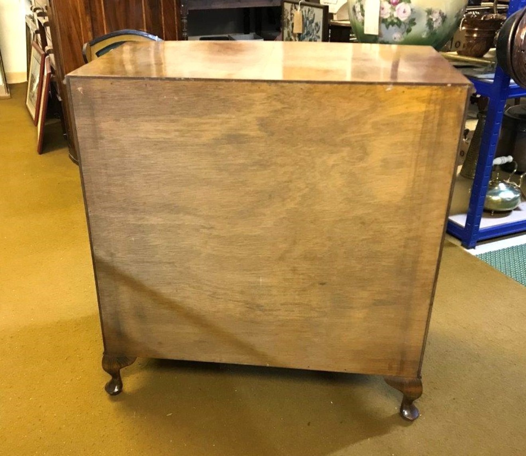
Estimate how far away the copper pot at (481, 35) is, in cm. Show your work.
Edge pixels: (461, 21), (504, 21)
Actual span ≈ 14.5 cm
Span in the image = 504 − 461 = 43 px
Focal length ≈ 520 px
Depth = focal length × actual span / span in the image = 520 × 14.5 / 43 = 175.3 cm
